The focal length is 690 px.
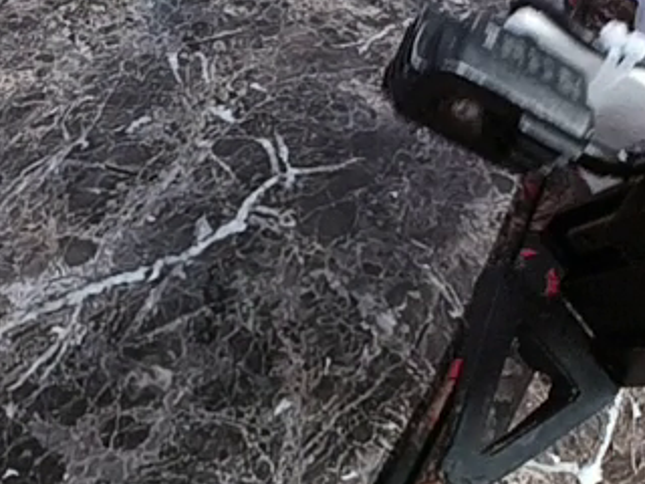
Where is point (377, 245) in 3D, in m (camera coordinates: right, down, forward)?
(0.028, 0.001, 0.347)

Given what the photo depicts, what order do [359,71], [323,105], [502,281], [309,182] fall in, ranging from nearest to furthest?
[502,281], [309,182], [323,105], [359,71]

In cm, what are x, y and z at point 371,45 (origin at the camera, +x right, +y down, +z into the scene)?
(3.3, -12.6, 43.3)

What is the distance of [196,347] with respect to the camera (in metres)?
0.28

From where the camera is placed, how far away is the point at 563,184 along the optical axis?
424 mm

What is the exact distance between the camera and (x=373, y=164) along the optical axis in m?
0.38

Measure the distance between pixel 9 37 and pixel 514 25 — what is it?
281mm

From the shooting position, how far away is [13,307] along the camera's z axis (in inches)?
10.44

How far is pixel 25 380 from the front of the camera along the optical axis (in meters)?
0.25

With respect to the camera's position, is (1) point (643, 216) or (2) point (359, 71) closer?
(1) point (643, 216)

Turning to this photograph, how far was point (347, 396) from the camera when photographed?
0.974 feet

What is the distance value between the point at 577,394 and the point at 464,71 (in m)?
0.12

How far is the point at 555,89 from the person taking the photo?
17.0 centimetres

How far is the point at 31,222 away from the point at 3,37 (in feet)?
0.41

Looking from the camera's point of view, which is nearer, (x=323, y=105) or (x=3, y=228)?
(x=3, y=228)

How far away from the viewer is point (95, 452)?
24.7 cm

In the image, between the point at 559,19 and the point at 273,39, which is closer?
the point at 559,19

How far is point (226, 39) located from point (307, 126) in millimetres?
75

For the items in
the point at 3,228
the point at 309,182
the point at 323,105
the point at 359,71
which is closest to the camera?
the point at 3,228

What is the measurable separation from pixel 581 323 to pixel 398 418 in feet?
0.33

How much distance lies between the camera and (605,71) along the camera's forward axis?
17.4 centimetres

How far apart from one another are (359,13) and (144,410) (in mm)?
304

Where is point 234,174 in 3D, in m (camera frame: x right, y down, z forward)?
(-0.043, -0.033, 0.340)
